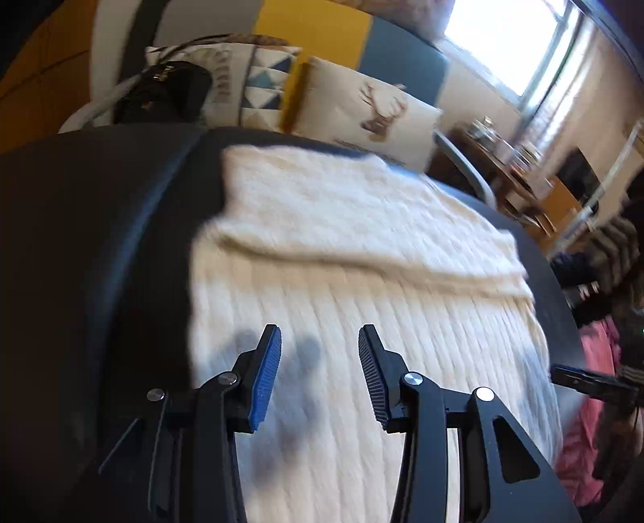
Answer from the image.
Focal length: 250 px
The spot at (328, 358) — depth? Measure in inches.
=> roughly 5.5 in
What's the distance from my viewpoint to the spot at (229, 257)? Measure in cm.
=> roughly 16.2 cm
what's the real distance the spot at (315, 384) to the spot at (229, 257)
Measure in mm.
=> roughly 99 mm
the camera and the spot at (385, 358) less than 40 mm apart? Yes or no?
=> no
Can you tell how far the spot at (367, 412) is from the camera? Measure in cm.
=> roughly 12.7 cm
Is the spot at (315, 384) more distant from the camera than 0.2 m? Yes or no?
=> no
